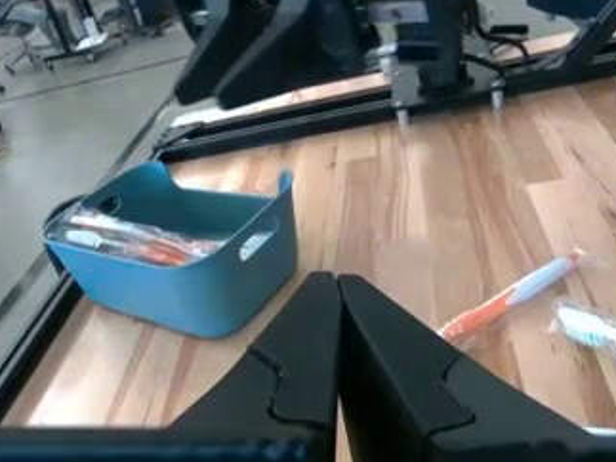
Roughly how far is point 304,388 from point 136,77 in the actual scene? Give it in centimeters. ~520.1 cm
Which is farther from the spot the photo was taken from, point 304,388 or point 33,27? Point 33,27
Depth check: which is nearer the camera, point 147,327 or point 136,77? Point 147,327
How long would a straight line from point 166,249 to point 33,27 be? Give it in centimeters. ~586.4 cm
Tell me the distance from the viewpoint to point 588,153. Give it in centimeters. ~56.5 cm
